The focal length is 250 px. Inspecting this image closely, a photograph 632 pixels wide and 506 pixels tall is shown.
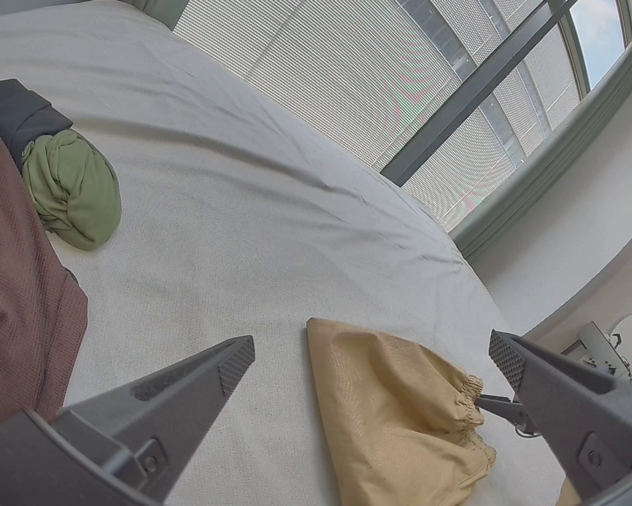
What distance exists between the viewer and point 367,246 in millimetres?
572

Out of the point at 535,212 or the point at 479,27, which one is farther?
the point at 535,212

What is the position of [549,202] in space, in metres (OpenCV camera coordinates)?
(1.791, -0.335, 1.399)

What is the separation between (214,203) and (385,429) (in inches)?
14.00

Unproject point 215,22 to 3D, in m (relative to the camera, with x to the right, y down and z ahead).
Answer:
(-0.471, -0.915, 0.766)

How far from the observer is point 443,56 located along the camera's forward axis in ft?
3.132

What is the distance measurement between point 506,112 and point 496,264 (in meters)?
1.163

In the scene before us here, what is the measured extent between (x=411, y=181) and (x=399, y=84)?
0.583m

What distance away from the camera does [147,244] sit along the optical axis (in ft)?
0.833

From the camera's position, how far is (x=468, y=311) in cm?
69.9

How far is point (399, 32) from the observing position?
0.867 meters

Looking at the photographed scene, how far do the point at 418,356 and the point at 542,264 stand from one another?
6.067 ft

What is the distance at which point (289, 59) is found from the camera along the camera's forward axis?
0.931m

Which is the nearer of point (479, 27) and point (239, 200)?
point (239, 200)

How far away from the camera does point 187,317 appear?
9.43 inches

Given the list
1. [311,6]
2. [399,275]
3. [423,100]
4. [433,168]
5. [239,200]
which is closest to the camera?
[239,200]

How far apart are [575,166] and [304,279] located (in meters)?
2.302

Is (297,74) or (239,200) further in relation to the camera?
(297,74)

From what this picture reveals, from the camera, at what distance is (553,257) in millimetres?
1337

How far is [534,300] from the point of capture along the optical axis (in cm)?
140.6

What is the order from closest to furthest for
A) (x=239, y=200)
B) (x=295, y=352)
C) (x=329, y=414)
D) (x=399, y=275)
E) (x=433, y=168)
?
(x=329, y=414) → (x=295, y=352) → (x=239, y=200) → (x=399, y=275) → (x=433, y=168)

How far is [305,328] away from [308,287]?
69 mm

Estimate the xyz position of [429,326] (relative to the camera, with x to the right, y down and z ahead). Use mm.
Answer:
(235, 162, 497)
